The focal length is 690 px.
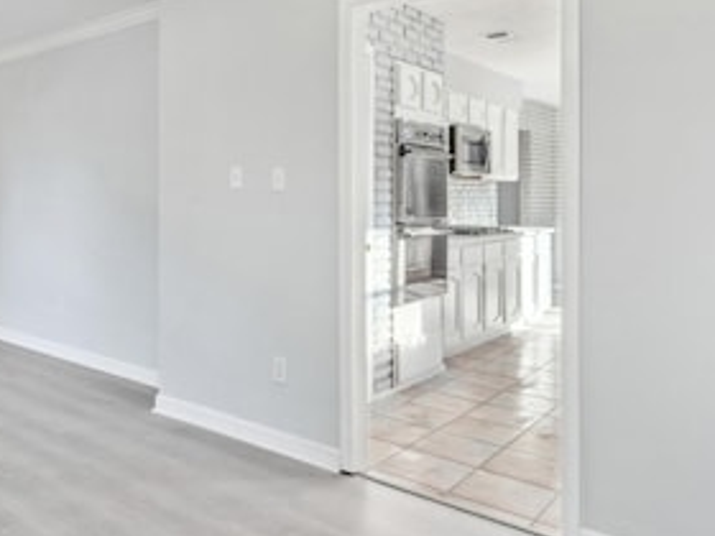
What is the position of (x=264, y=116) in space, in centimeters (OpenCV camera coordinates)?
(-50, -81, 357)

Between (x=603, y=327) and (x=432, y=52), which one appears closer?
(x=603, y=327)

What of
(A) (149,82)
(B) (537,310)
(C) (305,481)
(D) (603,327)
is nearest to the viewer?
(D) (603,327)

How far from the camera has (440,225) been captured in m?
5.64

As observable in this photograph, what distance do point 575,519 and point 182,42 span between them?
2.99 meters

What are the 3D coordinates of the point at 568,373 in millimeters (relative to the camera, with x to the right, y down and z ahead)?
(733, 372, 2911)

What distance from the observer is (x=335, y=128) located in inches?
132

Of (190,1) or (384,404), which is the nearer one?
(190,1)

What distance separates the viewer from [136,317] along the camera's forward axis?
477 centimetres

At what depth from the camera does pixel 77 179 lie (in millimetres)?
4991

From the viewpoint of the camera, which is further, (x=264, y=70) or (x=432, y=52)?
(x=432, y=52)

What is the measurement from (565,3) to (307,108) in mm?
1229

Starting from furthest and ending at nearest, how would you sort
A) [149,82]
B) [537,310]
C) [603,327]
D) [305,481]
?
[537,310], [149,82], [305,481], [603,327]

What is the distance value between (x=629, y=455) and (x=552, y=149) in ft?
25.9

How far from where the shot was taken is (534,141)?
944 cm

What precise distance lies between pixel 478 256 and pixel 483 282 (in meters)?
0.29

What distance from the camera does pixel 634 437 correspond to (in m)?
2.83

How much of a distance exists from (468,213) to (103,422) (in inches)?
176

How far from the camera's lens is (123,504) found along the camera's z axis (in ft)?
9.73

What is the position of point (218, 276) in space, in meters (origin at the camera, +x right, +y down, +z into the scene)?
(-0.80, 0.05, 3.85)

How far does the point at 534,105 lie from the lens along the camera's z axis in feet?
31.4

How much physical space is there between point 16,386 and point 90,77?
7.69ft

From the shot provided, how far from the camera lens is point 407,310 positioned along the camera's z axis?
4.90m
